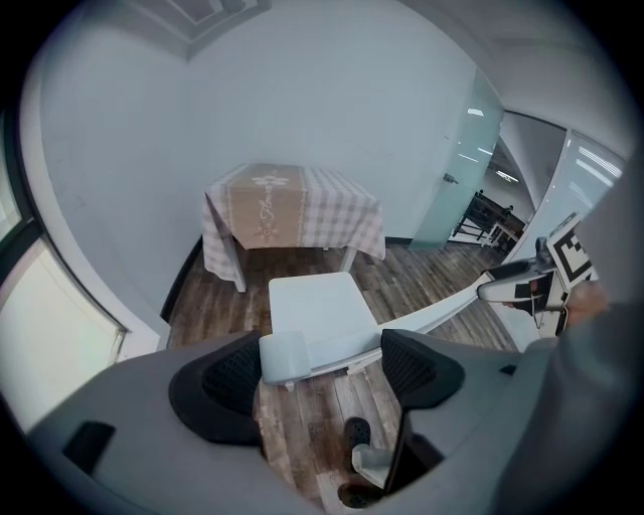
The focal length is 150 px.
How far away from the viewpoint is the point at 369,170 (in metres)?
1.22

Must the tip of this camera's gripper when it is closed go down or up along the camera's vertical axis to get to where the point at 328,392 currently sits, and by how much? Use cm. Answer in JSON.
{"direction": "down", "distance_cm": 65.8}

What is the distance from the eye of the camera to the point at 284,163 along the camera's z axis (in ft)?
3.42

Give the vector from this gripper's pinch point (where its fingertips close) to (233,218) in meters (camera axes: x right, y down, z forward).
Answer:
(-0.403, -0.226, 0.491)

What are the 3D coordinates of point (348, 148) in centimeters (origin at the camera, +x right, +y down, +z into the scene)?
(19.6, -88.3, 106.3)

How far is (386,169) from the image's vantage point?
1243mm

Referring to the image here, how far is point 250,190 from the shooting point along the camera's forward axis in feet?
1.80

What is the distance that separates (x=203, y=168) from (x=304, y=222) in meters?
1.01

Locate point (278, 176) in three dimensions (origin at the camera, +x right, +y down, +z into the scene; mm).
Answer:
(-235, -419, 710)

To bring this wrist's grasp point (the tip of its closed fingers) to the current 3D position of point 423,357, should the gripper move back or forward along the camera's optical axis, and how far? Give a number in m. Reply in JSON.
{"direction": "back", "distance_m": 0.060}

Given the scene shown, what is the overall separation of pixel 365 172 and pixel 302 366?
147.0 centimetres

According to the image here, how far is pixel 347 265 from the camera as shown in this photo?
3.289 feet

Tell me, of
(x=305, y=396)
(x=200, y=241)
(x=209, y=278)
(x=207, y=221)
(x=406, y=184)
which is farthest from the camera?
(x=406, y=184)

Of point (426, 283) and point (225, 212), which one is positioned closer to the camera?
point (225, 212)

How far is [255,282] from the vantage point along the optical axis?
3.597 ft

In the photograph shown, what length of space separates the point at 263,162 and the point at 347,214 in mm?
824

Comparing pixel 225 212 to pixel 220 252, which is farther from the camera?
pixel 220 252

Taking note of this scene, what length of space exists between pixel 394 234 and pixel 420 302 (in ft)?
2.95

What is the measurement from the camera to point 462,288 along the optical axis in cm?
151.8

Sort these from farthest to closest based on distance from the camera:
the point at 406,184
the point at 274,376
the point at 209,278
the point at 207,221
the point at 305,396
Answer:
1. the point at 406,184
2. the point at 209,278
3. the point at 305,396
4. the point at 207,221
5. the point at 274,376

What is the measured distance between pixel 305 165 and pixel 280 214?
0.70 m

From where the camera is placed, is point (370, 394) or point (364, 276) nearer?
point (370, 394)

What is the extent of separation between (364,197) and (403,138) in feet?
3.32

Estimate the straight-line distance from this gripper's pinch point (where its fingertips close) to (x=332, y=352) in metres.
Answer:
0.03

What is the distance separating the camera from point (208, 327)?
0.76 meters

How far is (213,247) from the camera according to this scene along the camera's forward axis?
0.64 m

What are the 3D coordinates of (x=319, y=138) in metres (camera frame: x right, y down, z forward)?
(-0.035, -0.903, 0.974)
